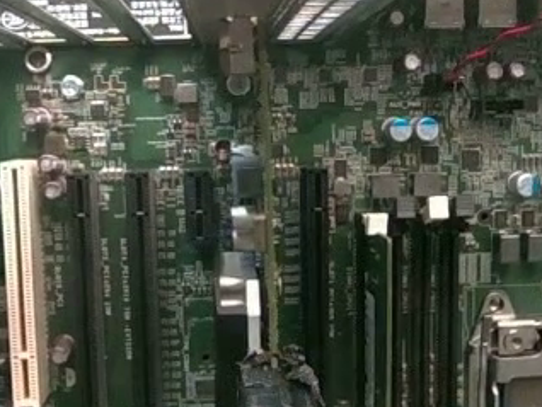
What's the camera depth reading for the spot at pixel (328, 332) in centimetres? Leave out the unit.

24.6

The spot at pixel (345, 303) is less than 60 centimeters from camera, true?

Yes

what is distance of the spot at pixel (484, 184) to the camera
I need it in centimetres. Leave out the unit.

24.7

